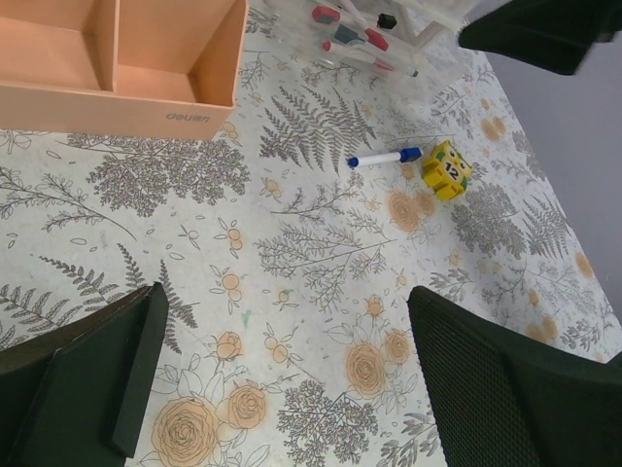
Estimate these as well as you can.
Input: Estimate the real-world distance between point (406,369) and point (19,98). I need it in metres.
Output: 0.332 metres or so.
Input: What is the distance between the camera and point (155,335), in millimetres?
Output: I'd estimate 134 millimetres.
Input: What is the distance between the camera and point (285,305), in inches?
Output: Close to 12.1 inches.
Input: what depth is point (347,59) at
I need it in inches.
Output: Close to 18.6 inches.
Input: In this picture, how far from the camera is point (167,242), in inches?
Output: Its depth is about 10.8 inches.
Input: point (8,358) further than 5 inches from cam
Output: No
